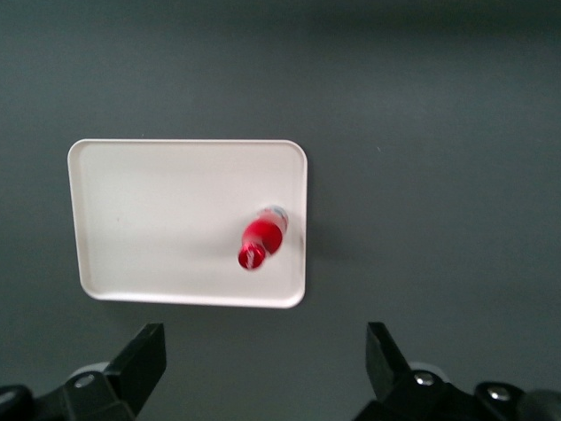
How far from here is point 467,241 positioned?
0.529m

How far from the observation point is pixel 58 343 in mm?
608

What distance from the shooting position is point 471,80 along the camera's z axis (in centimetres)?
48.8

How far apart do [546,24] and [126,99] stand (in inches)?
24.25

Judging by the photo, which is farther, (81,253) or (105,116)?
(81,253)

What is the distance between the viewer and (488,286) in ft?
1.768

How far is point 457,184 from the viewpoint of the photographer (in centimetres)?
51.5

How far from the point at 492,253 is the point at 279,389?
421mm

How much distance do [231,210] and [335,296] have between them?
21.9 cm

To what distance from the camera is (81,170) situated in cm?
55.0

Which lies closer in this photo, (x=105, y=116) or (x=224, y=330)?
(x=105, y=116)

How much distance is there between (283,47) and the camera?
49.7cm

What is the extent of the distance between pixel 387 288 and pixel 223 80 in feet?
1.359

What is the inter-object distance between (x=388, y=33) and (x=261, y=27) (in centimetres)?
18.2

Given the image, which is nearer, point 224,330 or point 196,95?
point 196,95

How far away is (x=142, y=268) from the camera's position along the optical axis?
0.572m

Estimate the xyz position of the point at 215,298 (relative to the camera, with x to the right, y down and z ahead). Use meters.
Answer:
(-0.108, 0.147, 0.572)

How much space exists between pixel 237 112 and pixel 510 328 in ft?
1.832

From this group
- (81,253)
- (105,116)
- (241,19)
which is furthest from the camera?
(81,253)

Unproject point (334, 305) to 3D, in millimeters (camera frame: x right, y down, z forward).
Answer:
(89, 156, 561)

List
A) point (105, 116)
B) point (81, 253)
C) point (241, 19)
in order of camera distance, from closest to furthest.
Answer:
point (241, 19) < point (105, 116) < point (81, 253)

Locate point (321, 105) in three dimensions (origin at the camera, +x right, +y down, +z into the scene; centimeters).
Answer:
(6.1, -15.7, 50.8)

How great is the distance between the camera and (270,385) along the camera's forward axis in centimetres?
59.5
